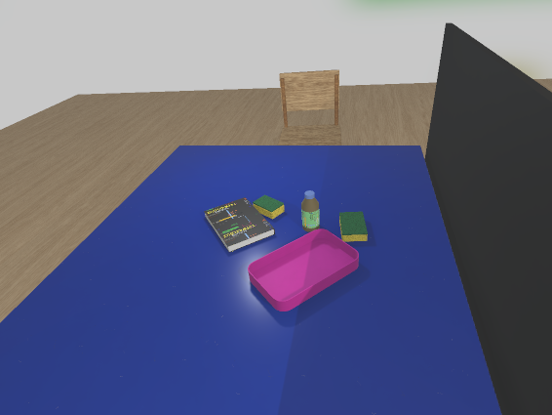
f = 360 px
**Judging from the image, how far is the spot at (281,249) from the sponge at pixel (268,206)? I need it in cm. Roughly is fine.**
approx. 23 cm

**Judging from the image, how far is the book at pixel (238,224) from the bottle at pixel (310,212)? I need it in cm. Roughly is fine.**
approx. 24 cm

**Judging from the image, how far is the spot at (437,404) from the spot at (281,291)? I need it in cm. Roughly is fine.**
approx. 42 cm

